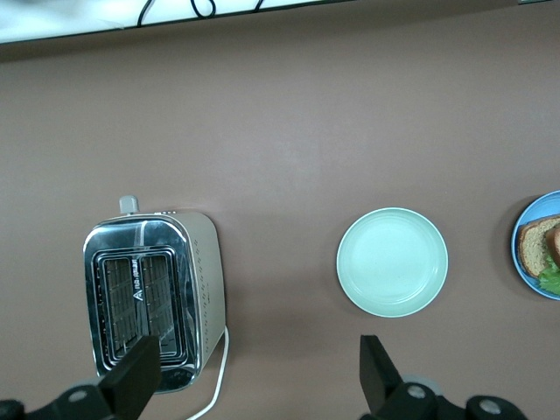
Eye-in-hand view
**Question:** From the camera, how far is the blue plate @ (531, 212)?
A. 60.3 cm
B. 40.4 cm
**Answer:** A. 60.3 cm

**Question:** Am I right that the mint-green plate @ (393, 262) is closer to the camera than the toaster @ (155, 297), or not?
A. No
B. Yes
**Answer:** A. No

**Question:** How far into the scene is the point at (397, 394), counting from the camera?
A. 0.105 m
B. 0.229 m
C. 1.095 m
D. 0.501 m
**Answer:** A. 0.105 m

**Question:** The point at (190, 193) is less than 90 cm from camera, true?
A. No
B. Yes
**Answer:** B. Yes

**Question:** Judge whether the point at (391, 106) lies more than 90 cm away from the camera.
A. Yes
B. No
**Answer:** B. No

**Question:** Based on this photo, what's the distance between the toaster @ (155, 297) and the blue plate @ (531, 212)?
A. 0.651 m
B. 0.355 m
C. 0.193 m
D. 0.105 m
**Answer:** A. 0.651 m

